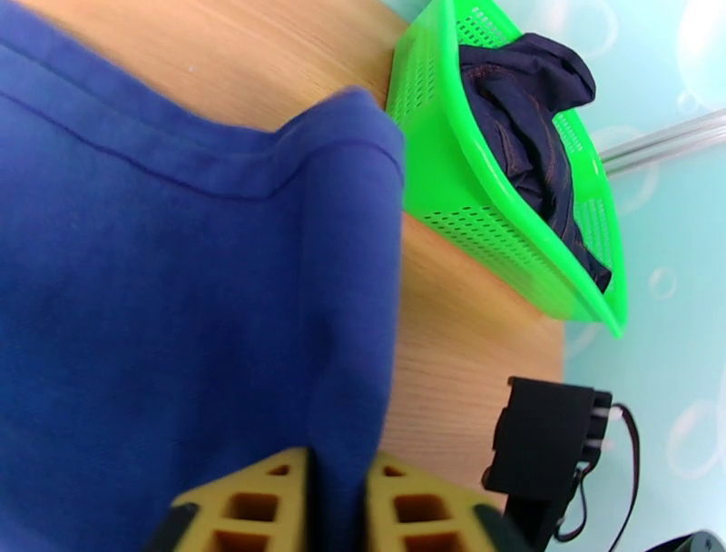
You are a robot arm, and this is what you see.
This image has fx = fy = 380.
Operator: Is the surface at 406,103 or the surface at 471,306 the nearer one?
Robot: surface at 406,103
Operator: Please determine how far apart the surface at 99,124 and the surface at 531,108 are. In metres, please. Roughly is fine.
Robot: 0.35
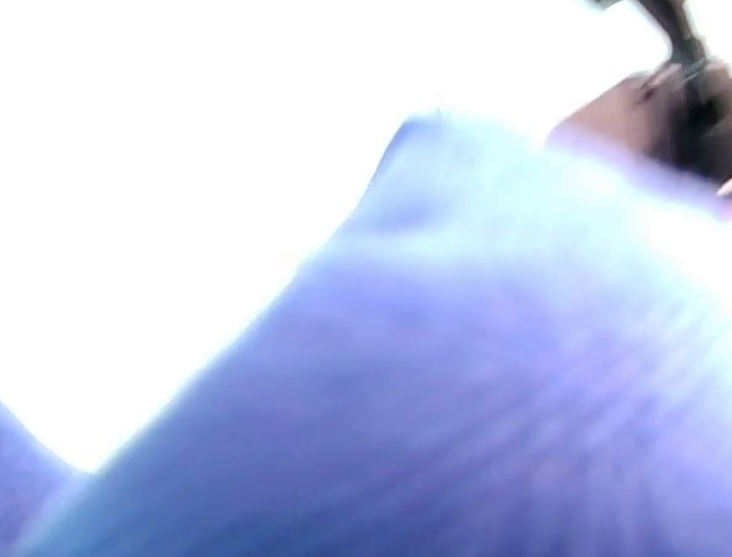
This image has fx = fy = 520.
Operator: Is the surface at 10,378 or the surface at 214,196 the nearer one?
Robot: surface at 10,378
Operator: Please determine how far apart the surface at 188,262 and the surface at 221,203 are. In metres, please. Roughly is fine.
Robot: 0.09
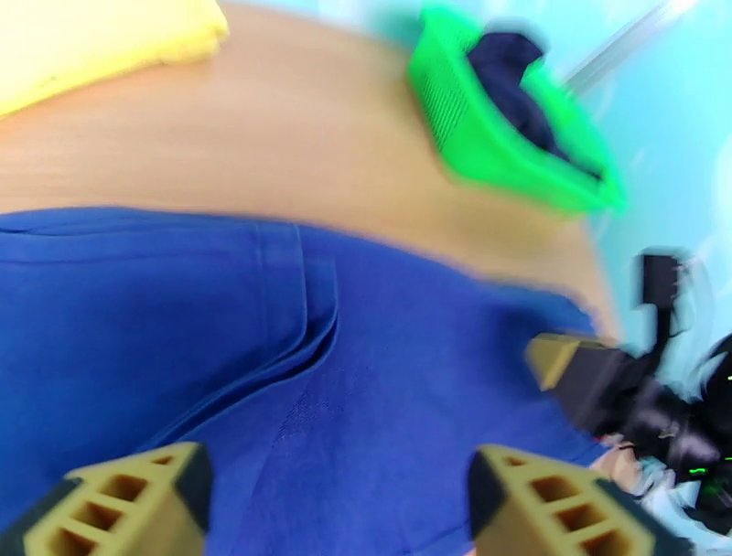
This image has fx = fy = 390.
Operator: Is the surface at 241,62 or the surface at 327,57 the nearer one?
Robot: surface at 241,62
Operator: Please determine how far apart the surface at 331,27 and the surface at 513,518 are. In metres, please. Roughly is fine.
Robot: 0.52
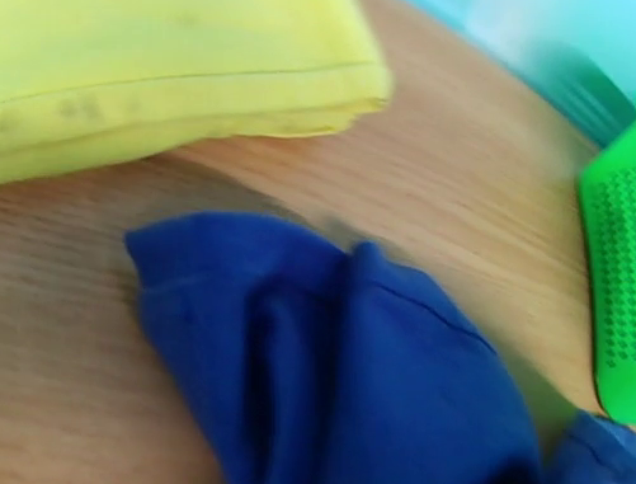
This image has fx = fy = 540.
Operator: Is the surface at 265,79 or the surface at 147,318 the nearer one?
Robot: surface at 147,318
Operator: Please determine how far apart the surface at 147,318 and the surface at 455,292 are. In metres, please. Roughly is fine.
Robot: 0.16
